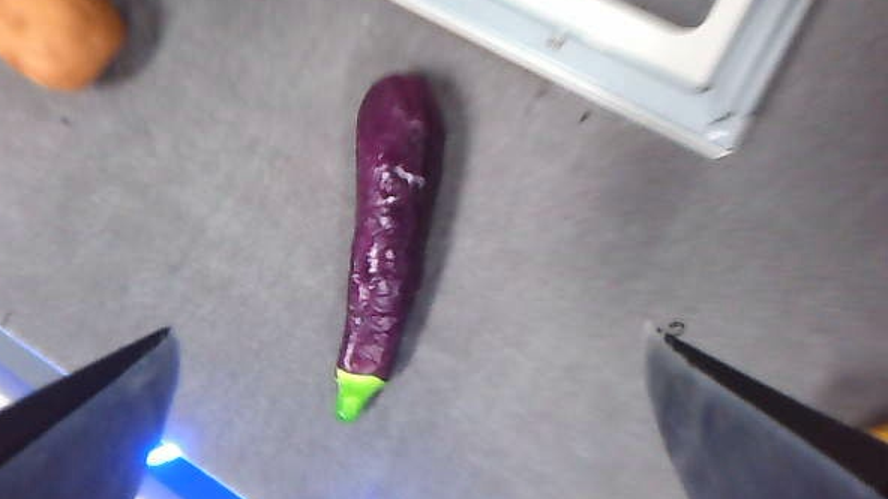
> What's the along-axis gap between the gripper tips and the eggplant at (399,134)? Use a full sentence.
Looking down the gripper's axis, the fingertips are behind the eggplant at (399,134) by 20.2 cm.
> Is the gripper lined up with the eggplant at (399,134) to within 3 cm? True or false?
True.
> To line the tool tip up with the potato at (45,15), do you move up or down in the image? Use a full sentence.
As shown by the wrist cam, the gripper reaches the potato at (45,15) in aim by moving up.
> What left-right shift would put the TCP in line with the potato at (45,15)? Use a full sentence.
With respect to the gripper tips, the lateral displacement of the potato at (45,15) is 18.1 cm to the left.
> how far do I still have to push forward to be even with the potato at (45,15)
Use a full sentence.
For the fingertips to be even with the potato at (45,15), the arm must advance 23.7 cm.
